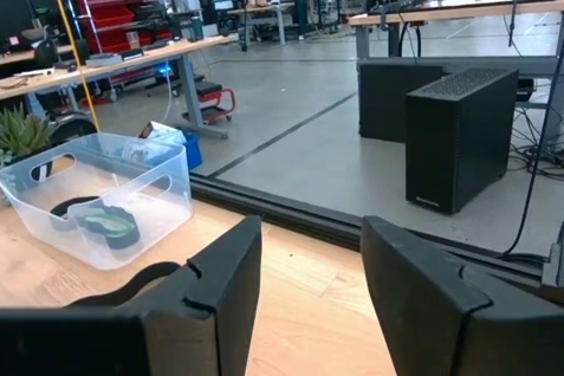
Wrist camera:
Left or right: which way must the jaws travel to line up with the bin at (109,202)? left
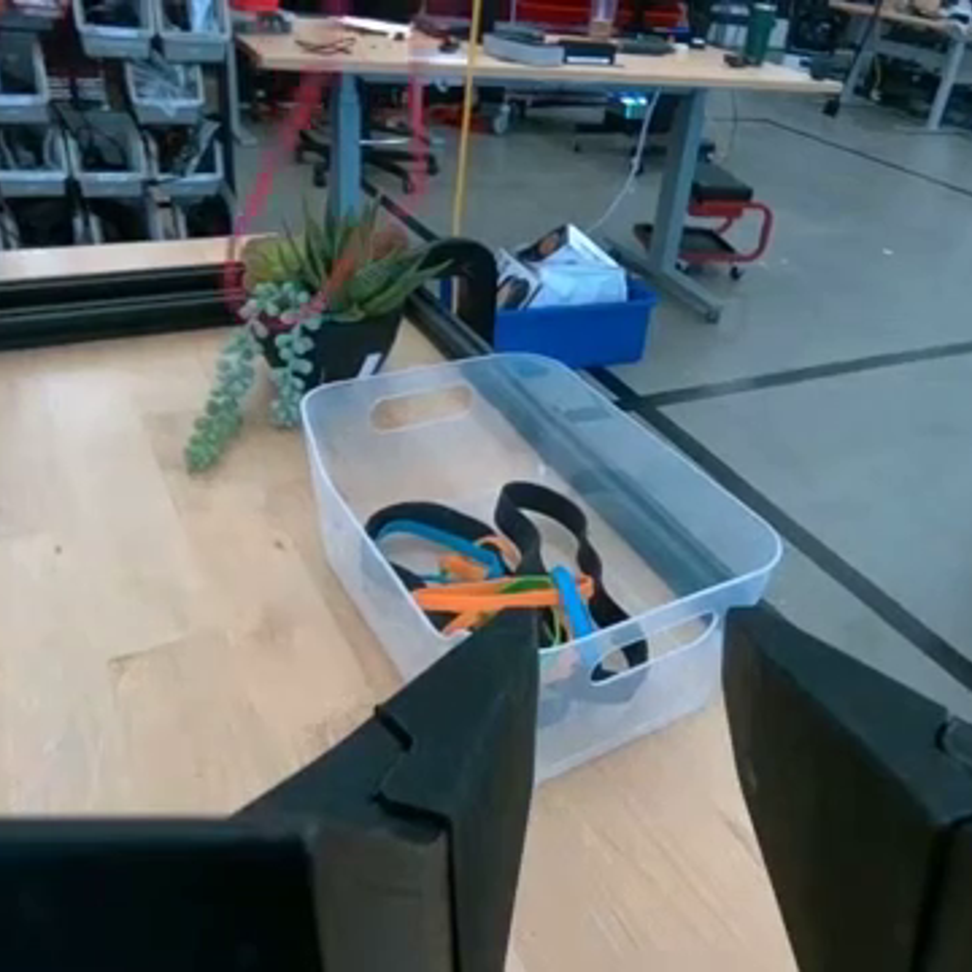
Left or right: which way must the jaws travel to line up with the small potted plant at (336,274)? left
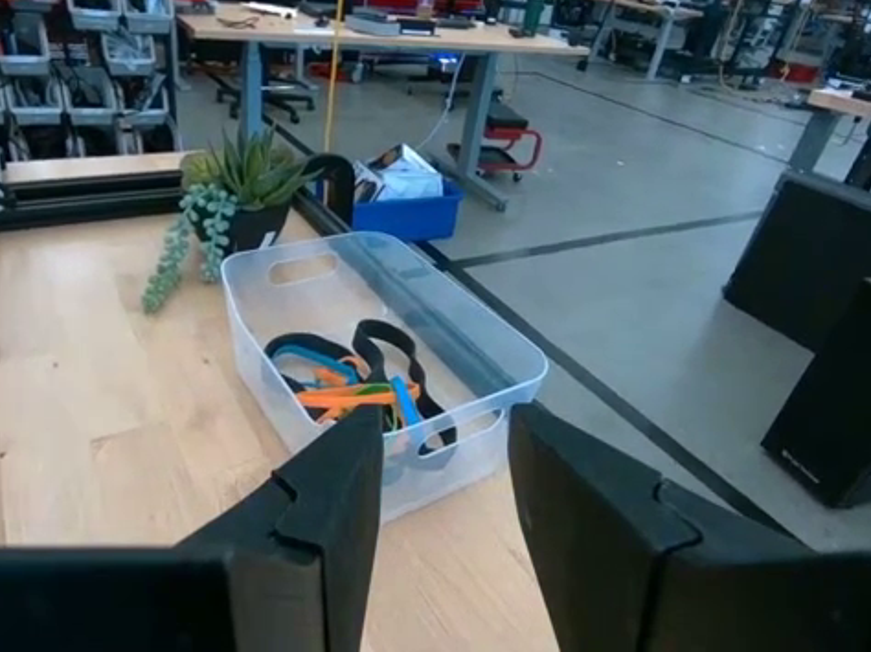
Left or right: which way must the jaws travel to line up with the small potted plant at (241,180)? left
